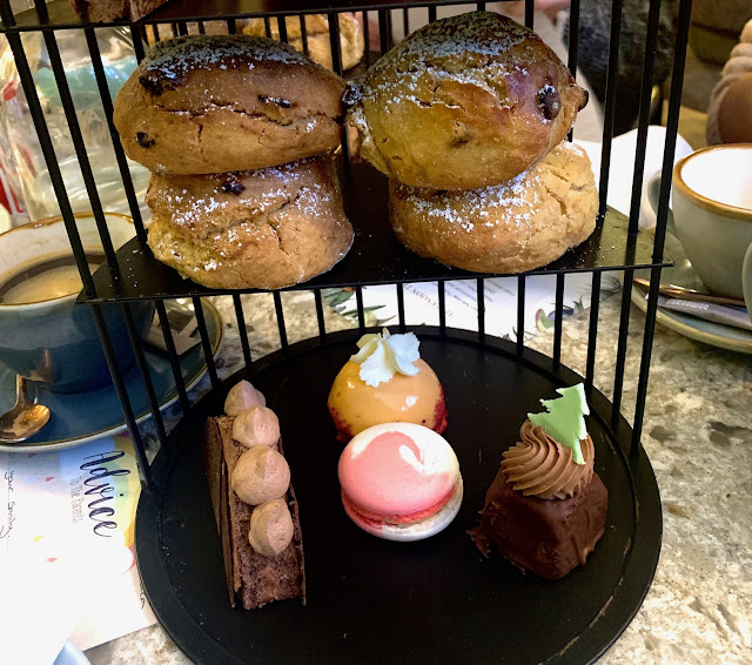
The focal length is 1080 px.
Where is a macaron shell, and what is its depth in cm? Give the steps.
Pixel: (416, 526)
Edge pixels: (363, 530), (458, 511)
Apparent size = √((458 − 363)² + (530 − 511)²) = 97 px
Physical size ≈ 3.3 cm
Depth = focal length × physical size / apparent size = 1080 × 3.3 / 97 = 36.7 cm
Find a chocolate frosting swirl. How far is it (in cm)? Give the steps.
Pixel: (546, 465)
Edge pixels: (503, 456), (591, 475)
Apparent size = √((591 − 503)² + (475 − 456)²) = 90 px
Physical size ≈ 2.9 cm
Depth = focal length × physical size / apparent size = 1080 × 2.9 / 90 = 34.8 cm
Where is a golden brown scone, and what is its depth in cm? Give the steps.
Pixel: (463, 103)
Edge pixels: (357, 127), (573, 80)
Apparent size = √((573 − 357)² + (127 − 80)²) = 221 px
Physical size ≈ 6.6 cm
Depth = focal length × physical size / apparent size = 1080 × 6.6 / 221 = 32.3 cm
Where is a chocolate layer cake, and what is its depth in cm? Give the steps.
Pixel: (236, 522)
Edge pixels: (208, 421), (274, 599)
Apparent size = √((274 − 208)² + (599 − 421)²) = 190 px
Physical size ≈ 6.3 cm
Depth = focal length × physical size / apparent size = 1080 × 6.3 / 190 = 35.8 cm
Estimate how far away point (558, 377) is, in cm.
44.6
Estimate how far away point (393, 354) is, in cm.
40.2
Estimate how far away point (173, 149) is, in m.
0.327
